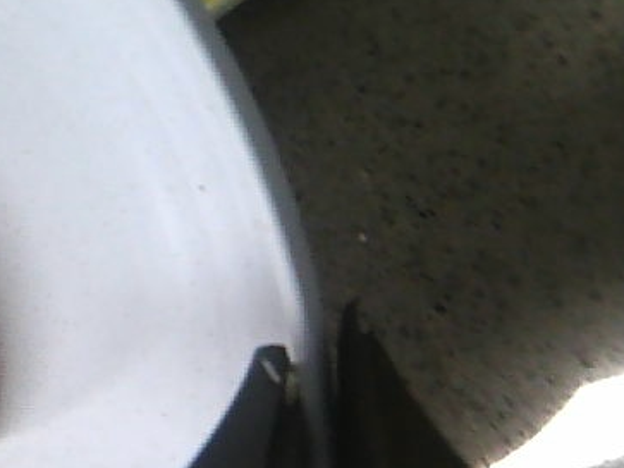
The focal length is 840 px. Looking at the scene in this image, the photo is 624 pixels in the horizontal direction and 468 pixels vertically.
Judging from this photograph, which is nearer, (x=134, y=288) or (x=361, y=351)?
(x=361, y=351)

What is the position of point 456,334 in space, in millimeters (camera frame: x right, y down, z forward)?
(38, 26, 224)

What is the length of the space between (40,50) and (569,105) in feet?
0.41

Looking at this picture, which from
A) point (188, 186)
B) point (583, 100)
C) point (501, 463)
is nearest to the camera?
point (188, 186)

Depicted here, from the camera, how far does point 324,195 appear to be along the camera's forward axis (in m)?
0.24

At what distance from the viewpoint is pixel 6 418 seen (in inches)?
6.39

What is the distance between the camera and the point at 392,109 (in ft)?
0.74

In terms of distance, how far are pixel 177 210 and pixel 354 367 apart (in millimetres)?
44

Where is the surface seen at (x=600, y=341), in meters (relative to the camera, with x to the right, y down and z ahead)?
(0.069, 0.025, 0.206)

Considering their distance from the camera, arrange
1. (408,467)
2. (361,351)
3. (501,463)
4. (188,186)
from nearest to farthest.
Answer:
(408,467) < (361,351) < (188,186) < (501,463)

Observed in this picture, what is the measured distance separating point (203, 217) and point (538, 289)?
4.33 inches

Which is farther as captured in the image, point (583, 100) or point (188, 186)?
point (583, 100)

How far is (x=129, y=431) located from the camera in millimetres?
149

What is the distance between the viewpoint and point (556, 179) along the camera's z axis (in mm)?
207

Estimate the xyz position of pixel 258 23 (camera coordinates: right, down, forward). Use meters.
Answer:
(-0.016, -0.061, 0.243)

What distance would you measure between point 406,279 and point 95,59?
12.1 centimetres

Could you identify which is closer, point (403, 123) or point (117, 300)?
point (117, 300)

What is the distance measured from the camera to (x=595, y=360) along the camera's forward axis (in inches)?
8.16

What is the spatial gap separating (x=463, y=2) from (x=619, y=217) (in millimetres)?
65

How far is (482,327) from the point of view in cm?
22.1

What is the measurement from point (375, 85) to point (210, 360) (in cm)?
11.3

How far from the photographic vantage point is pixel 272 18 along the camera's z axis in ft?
0.79

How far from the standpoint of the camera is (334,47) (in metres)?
0.23
